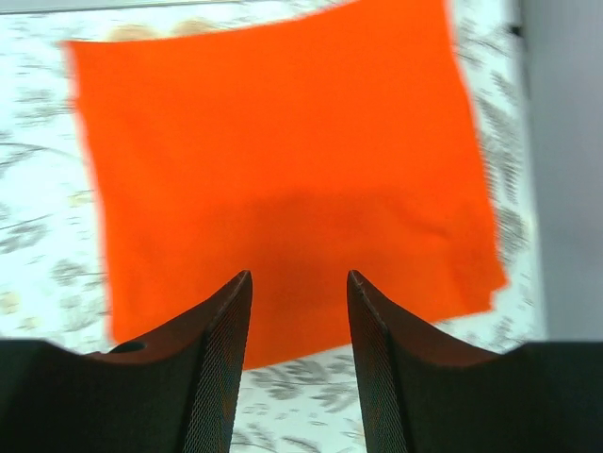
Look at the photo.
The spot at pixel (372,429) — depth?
3.7 in
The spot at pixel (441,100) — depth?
9.7 in
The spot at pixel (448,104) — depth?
9.7 in
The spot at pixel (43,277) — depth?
9.2 in
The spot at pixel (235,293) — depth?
4.5 in
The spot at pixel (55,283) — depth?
9.2 in
